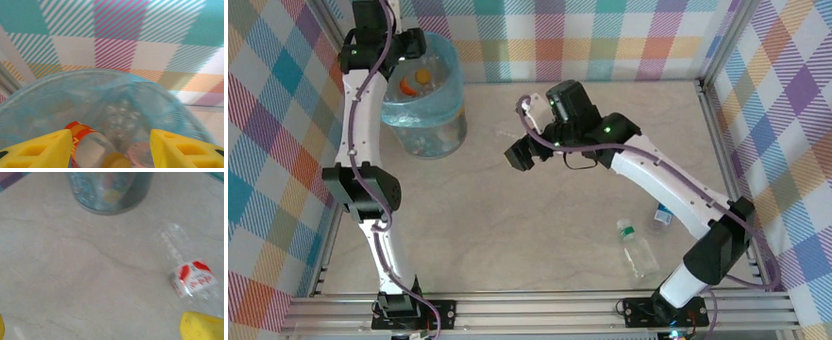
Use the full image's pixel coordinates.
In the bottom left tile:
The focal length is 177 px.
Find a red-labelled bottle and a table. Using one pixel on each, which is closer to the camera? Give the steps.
Red-labelled bottle: pixel (191, 277), depth ≈ 29.8 cm
Table: pixel (59, 272), depth ≈ 40.6 cm
Compare the depths: 29.8 < 40.6
Closer: red-labelled bottle
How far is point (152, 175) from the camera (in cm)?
38.7
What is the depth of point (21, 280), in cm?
41.2
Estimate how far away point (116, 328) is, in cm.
33.9
